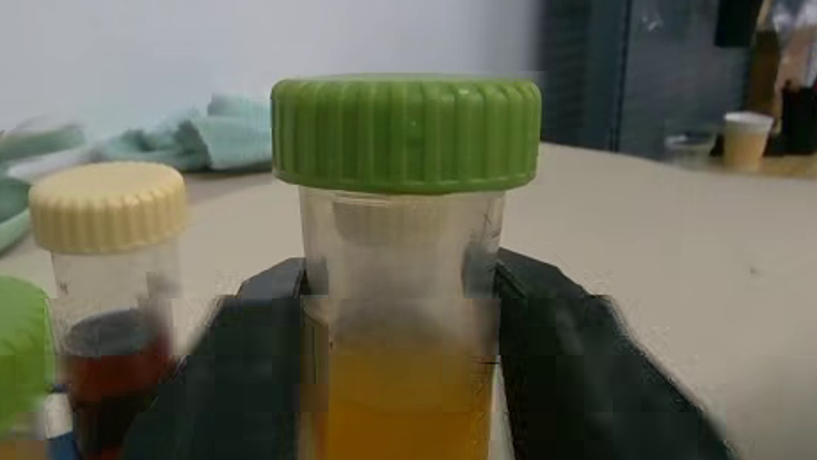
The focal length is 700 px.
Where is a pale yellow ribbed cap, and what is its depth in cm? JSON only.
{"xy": [102, 208], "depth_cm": 14.2}
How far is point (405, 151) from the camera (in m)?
0.075
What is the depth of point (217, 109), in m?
0.628
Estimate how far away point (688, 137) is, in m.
1.192
